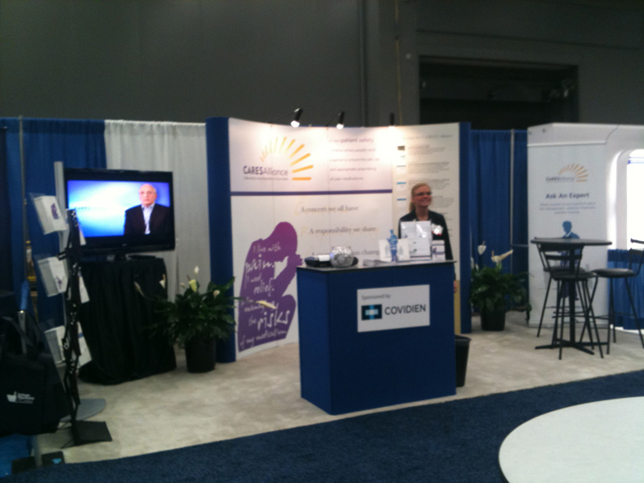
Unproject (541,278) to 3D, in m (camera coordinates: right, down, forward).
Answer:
(2.43, 0.42, 6.52)

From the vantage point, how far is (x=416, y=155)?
6344 mm

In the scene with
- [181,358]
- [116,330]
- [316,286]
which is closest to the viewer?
[316,286]

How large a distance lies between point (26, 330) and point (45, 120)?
2189 millimetres

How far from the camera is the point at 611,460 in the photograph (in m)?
1.23

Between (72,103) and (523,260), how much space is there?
5.62 meters

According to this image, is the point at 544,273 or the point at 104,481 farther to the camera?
the point at 544,273

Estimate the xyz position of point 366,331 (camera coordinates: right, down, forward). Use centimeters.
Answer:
(30, 60, 389)

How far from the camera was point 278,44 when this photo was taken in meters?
7.18

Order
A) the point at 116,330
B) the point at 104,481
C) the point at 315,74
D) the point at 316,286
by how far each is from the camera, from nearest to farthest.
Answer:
1. the point at 104,481
2. the point at 316,286
3. the point at 116,330
4. the point at 315,74

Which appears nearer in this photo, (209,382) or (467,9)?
(209,382)

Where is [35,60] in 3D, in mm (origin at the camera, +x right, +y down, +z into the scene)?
(-2930, -1854, 6020)

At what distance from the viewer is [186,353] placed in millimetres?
5004

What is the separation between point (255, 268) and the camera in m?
5.59

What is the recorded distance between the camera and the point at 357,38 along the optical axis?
7.60 metres

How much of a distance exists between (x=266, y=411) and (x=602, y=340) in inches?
144

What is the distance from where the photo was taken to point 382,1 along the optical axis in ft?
24.4

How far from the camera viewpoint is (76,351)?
11.7ft

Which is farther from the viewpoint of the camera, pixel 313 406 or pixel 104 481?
pixel 313 406

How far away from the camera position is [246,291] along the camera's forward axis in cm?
547

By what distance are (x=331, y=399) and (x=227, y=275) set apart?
1.88m

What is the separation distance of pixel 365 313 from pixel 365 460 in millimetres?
1045

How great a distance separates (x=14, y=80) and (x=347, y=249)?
4162 millimetres
